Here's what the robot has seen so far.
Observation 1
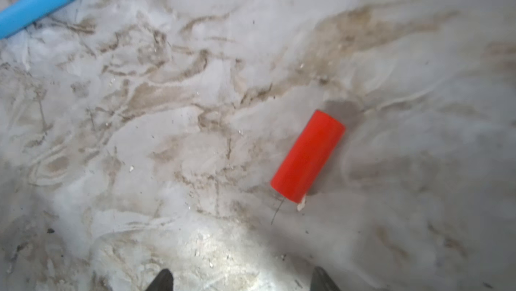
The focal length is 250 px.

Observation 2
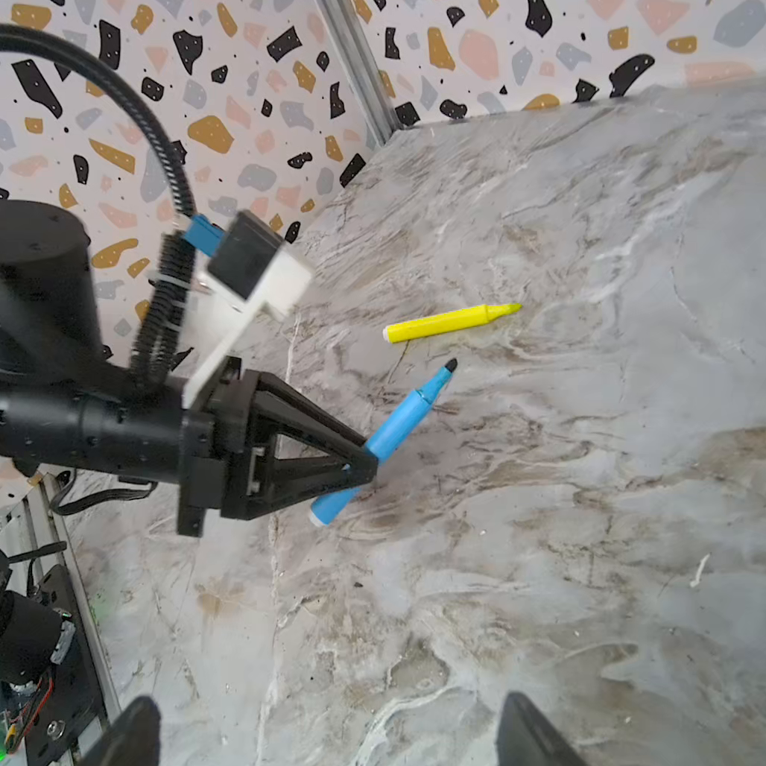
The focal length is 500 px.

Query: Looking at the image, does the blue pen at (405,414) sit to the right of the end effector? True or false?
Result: True
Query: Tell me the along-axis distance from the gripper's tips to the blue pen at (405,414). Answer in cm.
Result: 19.5 centimetres
